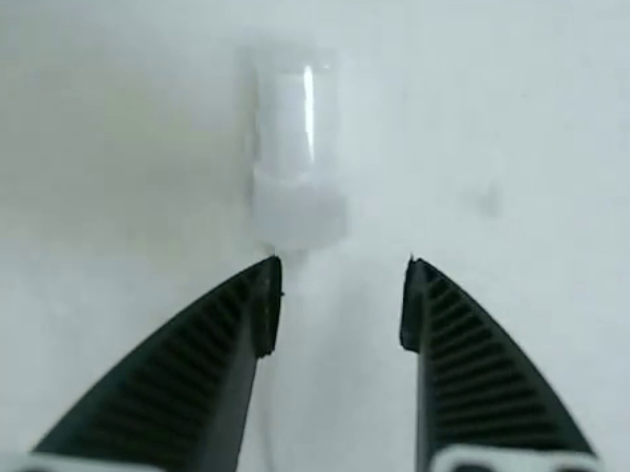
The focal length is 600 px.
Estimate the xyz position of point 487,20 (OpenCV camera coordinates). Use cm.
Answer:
(3.9, -4.9, 13.5)

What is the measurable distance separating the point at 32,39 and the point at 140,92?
2.7 cm

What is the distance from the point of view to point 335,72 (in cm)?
14.1

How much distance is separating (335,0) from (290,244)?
2.43 inches

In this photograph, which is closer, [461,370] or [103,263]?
[461,370]

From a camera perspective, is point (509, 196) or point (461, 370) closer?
point (461, 370)

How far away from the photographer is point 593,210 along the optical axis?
15.4cm

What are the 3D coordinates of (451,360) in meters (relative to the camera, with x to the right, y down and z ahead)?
(0.023, 0.021, 0.103)

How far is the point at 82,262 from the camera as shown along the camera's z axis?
16.7 centimetres

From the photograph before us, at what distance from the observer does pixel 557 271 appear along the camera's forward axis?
0.533 ft

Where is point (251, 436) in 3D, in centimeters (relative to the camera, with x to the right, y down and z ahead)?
(-2.0, 6.3, 19.2)

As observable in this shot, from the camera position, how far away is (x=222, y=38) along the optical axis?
13.9cm

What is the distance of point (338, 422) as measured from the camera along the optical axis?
189 mm

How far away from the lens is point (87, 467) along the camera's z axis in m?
0.078

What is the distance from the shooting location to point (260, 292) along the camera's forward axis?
126 mm

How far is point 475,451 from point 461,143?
0.282ft

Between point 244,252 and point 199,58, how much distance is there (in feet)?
0.170

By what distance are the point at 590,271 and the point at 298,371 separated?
88mm

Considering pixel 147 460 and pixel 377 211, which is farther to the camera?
pixel 377 211

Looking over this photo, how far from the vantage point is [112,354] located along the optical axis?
0.588 ft

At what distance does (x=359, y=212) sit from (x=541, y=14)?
6.3cm
